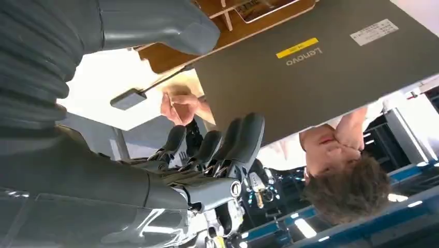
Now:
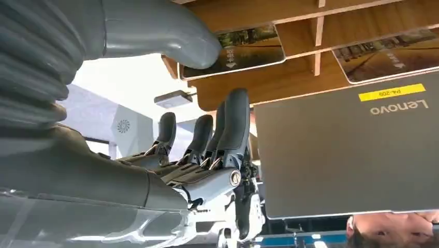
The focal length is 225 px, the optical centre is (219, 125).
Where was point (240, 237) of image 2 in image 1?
[225, 233]
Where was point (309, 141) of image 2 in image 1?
[248, 96]
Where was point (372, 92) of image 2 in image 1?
[285, 50]
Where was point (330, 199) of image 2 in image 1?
[272, 131]
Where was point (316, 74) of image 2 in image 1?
[230, 29]
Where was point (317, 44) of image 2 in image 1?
[223, 6]
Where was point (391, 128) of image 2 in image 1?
[302, 72]
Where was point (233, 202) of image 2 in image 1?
hidden
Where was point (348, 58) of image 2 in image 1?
[244, 10]
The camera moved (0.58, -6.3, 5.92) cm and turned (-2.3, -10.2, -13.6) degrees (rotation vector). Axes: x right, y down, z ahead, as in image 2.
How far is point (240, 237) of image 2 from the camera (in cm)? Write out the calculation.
Match in image 1: (225, 233)
Lens distortion: small
Corrected for the turn = (225, 233) rotated by (2.3, 10.2, 13.6) degrees = (240, 226)
Shift in y = 226 - 237 = -11 px
Pixels from centre = 226 - 125 = 101 px
Depth = (focal length · move down - pixels from centre · move ahead) / shift = (225 · (-6.3) - 101 · 5.92) / (-11) = (-1417.5 - 597.92) / (-11) = -2015.42 / (-11) = 183.2 cm
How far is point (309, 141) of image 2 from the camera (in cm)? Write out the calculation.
Match in image 1: (248, 96)
Lens distortion: small
Corrected for the turn = (248, 96) rotated by (2.3, 10.2, 13.6) degrees = (298, 98)
Shift in y = 98 - 141 = -43 px
Pixels from centre = 98 - 125 = -27 px
Depth = (focal length · move down - pixels from centre · move ahead) / shift = (225 · (-6.3) - (-27) · 5.92) / (-43) = (-1417.5 - (-159.84)) / (-43) = -1257.66 / (-43) = 29.2 cm
